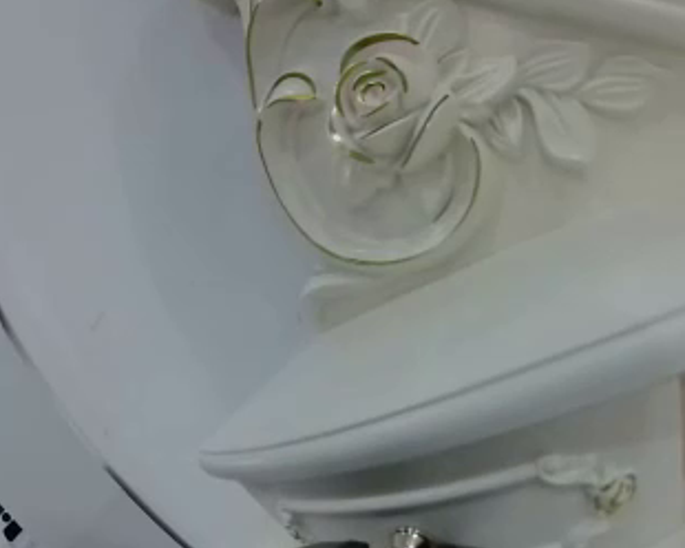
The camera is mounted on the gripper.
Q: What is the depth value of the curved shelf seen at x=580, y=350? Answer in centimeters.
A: 5.3
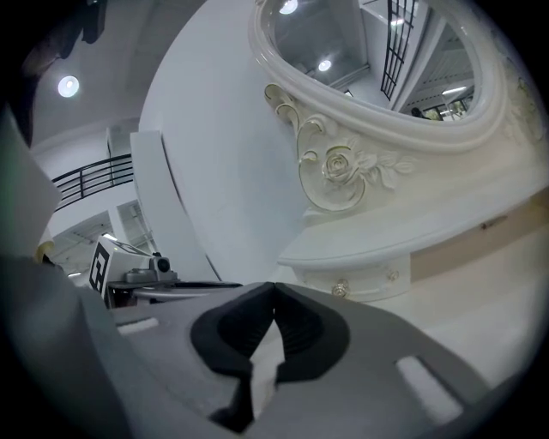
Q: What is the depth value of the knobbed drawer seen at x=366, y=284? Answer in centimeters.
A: 13.9
